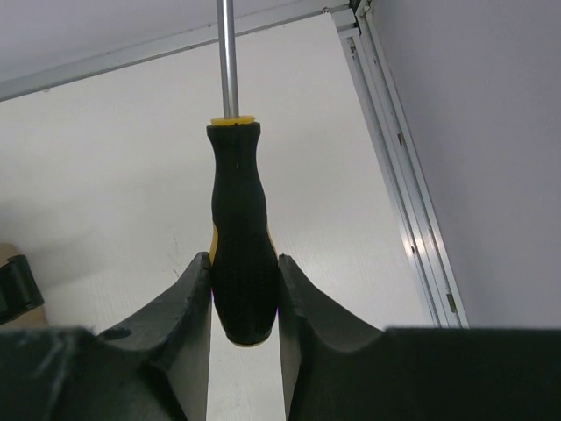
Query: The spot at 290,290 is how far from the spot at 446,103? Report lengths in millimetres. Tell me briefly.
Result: The distance from the spot at 446,103 to the spot at 290,290 is 416 mm.
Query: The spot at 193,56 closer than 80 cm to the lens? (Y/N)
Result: Y.
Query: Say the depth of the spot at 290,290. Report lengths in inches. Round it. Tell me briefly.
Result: The spot at 290,290 appears at a camera distance of 4 in.
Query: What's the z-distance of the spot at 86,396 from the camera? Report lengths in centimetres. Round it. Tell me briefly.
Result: The estimated depth of the spot at 86,396 from the camera is 3 cm.
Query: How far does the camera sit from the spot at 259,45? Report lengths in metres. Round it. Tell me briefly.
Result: The range from the camera to the spot at 259,45 is 0.51 m.
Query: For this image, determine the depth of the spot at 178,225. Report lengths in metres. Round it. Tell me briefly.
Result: The spot at 178,225 lies at roughly 0.48 m from the camera.
